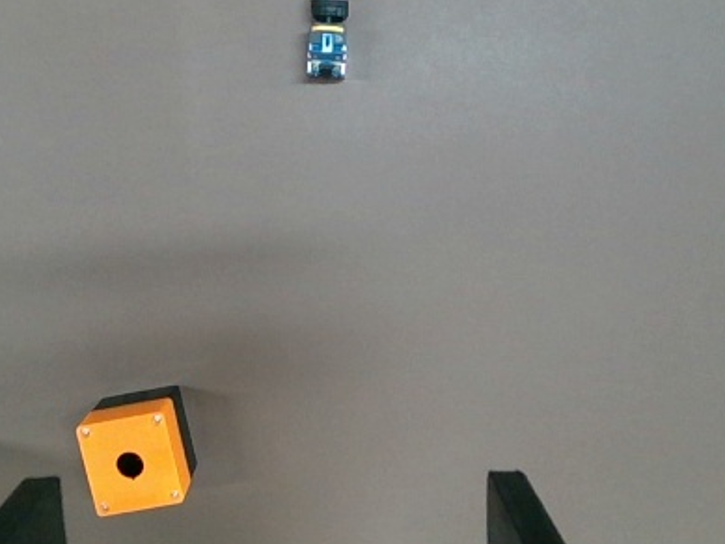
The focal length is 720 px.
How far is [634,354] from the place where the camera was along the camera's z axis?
63.1 centimetres

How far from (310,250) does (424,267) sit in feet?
0.32

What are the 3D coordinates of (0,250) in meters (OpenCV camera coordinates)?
(-0.305, -0.018, 0.590)

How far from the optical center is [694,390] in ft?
2.10

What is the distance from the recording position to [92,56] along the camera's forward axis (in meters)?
0.56

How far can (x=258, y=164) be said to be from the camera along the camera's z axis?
58.6 centimetres

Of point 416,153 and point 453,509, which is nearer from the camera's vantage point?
point 416,153

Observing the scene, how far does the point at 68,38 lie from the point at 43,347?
261mm

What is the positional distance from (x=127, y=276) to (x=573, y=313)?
0.38 m

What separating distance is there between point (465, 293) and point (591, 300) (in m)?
0.11

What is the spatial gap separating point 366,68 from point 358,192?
0.333 ft

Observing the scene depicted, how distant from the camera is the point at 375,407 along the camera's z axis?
630mm

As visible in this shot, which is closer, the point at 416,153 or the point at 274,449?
the point at 416,153

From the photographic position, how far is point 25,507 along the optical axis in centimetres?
13.2

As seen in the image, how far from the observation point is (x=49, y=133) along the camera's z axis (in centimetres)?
57.3

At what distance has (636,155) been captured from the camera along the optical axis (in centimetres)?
59.8

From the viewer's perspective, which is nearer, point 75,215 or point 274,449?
point 75,215

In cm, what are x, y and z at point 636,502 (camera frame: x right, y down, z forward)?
(23.9, 20.1, 65.7)

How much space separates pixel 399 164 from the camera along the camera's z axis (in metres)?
0.59

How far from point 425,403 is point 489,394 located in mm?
55

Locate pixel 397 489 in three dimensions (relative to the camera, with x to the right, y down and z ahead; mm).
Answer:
(30, 189, 645)
